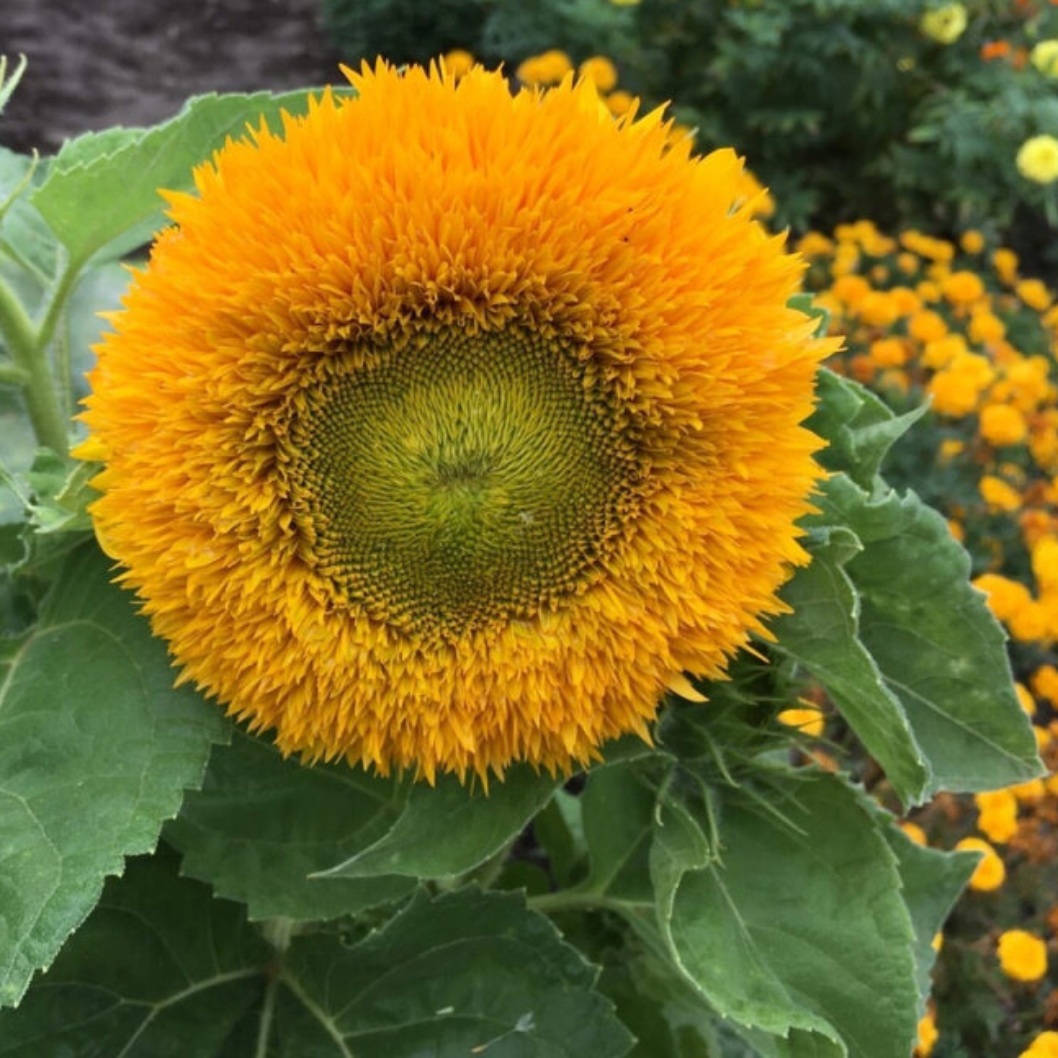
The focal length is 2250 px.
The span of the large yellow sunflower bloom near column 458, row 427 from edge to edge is 5.5 inches.
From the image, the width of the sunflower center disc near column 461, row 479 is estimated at 2.6 inches.
